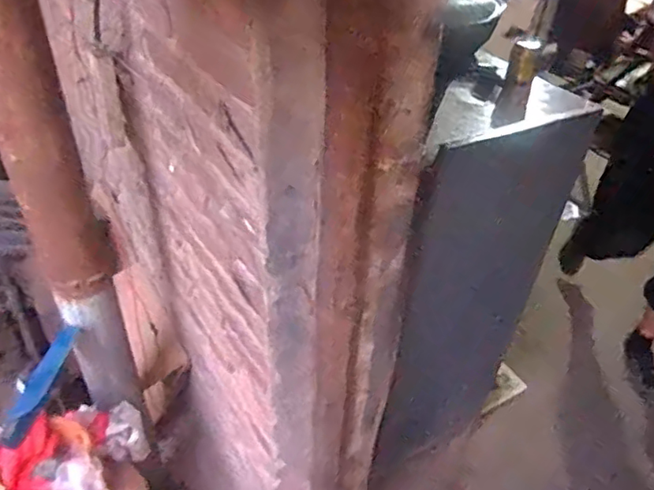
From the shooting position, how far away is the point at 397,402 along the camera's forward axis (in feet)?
4.985

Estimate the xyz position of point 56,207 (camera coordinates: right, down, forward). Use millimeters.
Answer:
(-488, -65, 1054)

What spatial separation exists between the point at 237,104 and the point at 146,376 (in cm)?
99.8

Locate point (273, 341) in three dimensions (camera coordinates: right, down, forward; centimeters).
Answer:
(-8.1, 14.9, 86.5)

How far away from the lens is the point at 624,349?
6.452 feet

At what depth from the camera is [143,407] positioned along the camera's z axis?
1.463m

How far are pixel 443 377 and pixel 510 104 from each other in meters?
0.723

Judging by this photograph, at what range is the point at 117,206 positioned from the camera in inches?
62.67

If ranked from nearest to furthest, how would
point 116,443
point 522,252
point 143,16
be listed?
point 143,16 → point 116,443 → point 522,252

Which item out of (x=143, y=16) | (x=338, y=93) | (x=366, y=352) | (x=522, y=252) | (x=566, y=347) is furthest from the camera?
(x=566, y=347)

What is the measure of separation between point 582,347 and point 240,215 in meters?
1.712

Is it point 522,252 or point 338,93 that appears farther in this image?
point 522,252

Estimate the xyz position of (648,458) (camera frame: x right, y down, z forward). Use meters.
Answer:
(1.007, 0.667, 1.676)

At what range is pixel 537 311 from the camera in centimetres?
213.2

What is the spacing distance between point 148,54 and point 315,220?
1.310 feet

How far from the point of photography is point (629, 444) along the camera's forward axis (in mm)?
1732

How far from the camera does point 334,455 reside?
110.3cm

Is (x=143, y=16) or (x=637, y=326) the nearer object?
(x=143, y=16)

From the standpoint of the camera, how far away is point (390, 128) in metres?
0.735

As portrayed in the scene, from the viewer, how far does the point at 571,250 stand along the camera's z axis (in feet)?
6.914

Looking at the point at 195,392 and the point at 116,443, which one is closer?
the point at 116,443

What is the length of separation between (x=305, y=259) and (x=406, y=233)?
20.3 centimetres

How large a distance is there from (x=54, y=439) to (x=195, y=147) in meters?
0.689
